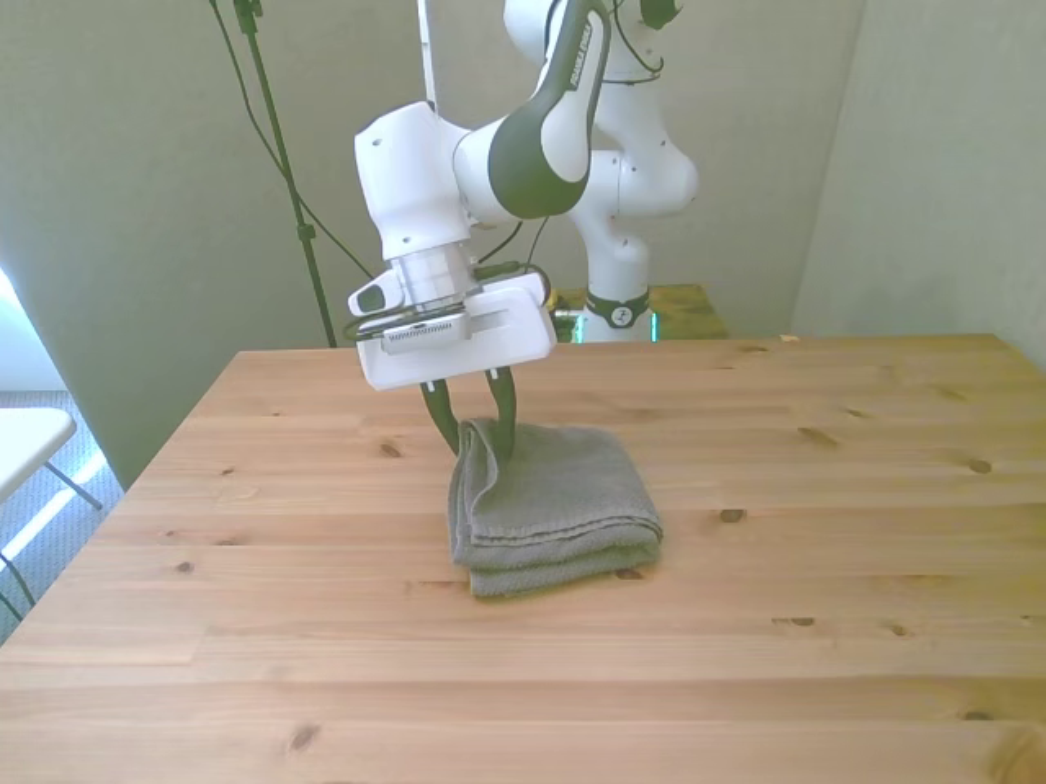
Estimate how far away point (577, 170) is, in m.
0.579
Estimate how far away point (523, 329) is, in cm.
61.2
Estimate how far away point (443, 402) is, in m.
0.669
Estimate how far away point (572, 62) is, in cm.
59.9
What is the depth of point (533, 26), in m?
0.666
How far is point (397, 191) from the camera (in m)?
0.574
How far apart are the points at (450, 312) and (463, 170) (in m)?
0.134
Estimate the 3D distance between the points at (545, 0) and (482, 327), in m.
0.334
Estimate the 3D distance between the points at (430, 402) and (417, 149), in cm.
24.4
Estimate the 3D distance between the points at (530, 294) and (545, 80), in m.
0.195
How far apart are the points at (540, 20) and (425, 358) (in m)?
0.358
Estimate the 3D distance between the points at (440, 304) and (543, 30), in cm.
30.0
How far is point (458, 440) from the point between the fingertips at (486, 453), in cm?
3.3
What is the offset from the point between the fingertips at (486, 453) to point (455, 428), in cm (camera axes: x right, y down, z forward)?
-3.3, -2.6, 0.3
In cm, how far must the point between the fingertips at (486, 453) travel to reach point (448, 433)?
4.5
